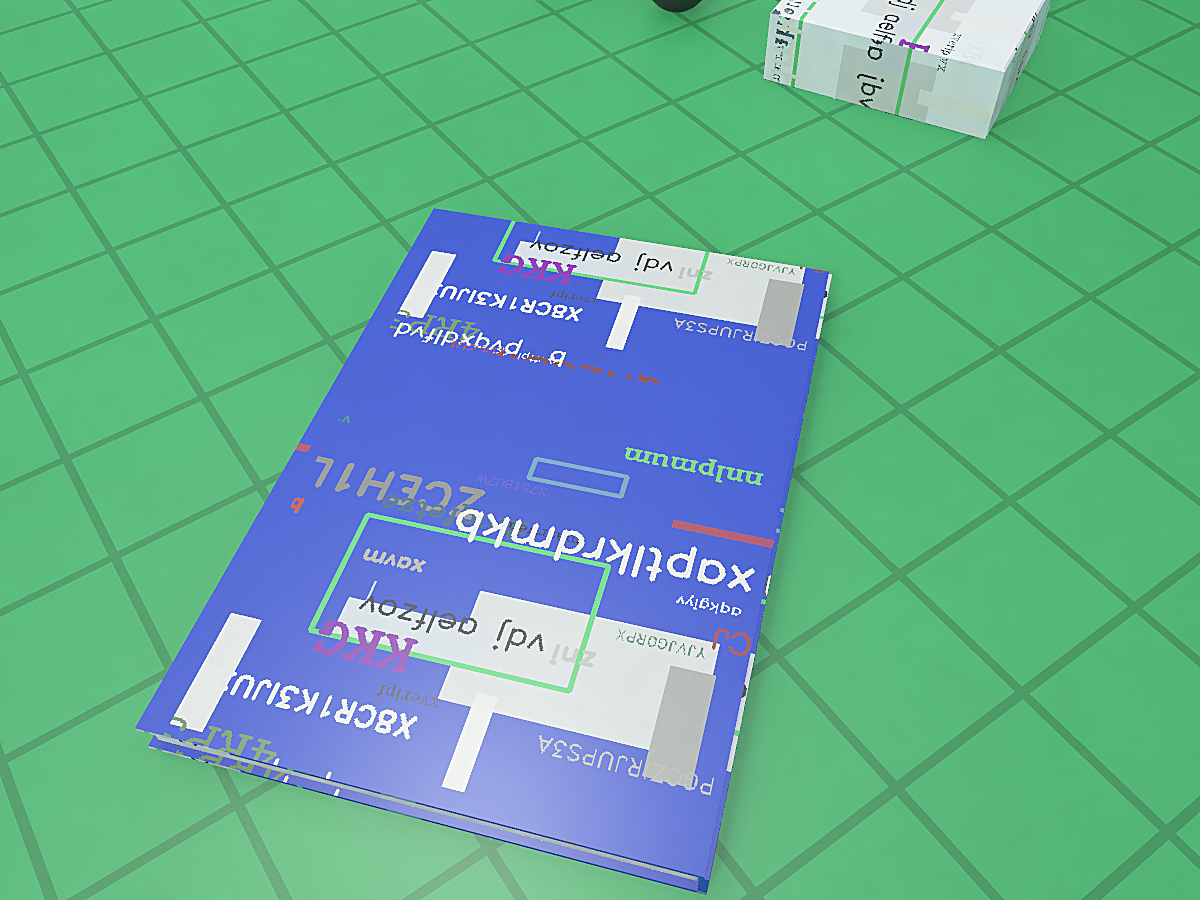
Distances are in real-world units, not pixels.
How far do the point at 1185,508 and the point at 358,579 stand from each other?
213 millimetres

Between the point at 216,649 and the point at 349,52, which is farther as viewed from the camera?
the point at 349,52

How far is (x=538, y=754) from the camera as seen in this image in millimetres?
240

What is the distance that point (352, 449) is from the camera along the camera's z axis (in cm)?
29.6

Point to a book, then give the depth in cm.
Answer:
[521,549], 27.5 cm

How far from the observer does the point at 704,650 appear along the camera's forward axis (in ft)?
0.839

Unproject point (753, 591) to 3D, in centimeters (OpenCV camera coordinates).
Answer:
(3.6, 3.4, 26.6)

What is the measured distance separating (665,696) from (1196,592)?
0.447 feet

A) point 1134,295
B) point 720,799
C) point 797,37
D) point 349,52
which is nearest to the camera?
point 720,799

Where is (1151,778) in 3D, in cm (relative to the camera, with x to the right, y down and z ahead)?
(12.1, 7.2, 24.5)

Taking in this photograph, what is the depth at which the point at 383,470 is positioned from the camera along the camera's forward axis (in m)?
0.291

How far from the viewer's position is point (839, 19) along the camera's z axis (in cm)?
39.8

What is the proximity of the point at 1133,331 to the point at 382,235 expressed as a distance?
23.6 cm

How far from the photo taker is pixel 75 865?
23.6cm

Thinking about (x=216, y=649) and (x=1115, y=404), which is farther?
(x=1115, y=404)

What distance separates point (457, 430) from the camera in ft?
0.984

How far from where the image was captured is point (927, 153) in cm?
39.2
